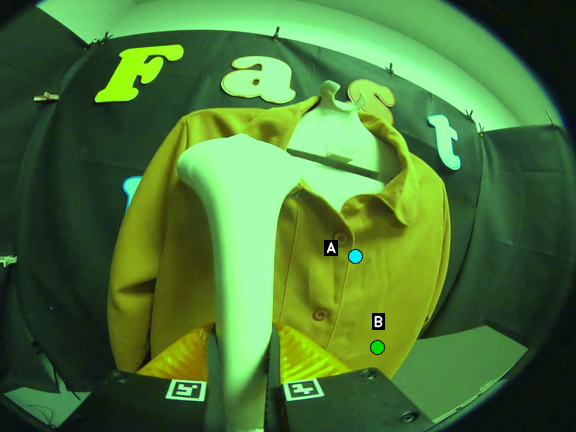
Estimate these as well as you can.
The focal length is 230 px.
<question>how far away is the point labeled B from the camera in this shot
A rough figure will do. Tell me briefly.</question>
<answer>From the viewpoint of this photo, the point labeled B is 24 cm away.</answer>
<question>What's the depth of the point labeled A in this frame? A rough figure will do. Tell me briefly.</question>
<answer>The point labeled A appears at a camera distance of 24 cm.</answer>
